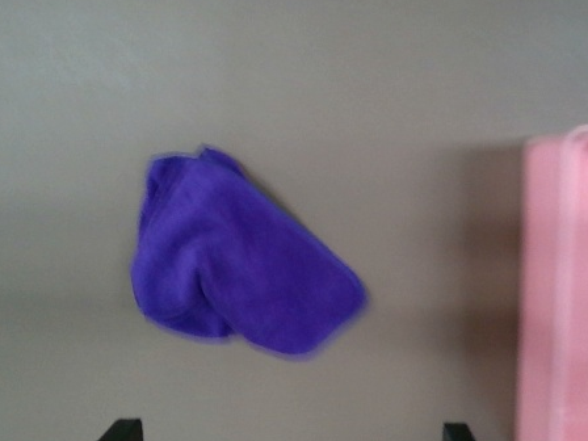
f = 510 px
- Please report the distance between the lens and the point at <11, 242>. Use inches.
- 17.8 in
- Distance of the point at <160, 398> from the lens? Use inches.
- 18.4 in
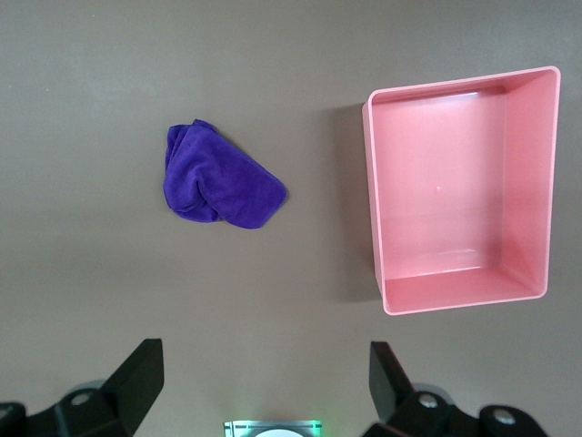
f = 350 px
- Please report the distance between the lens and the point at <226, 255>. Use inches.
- 24.2 in
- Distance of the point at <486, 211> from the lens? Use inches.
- 23.1 in
